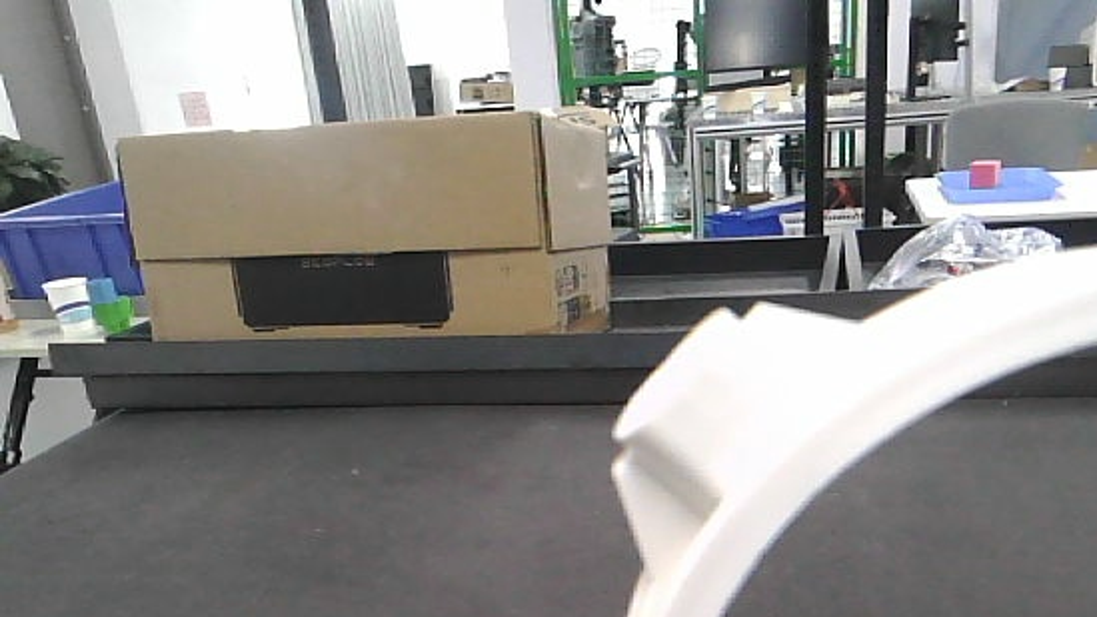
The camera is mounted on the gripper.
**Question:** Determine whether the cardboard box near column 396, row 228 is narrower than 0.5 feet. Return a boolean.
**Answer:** False

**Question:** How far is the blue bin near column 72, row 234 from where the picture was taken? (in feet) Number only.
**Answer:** 5.7

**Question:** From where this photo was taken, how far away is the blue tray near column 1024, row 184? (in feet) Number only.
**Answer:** 7.0

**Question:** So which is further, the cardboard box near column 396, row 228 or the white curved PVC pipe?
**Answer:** cardboard box

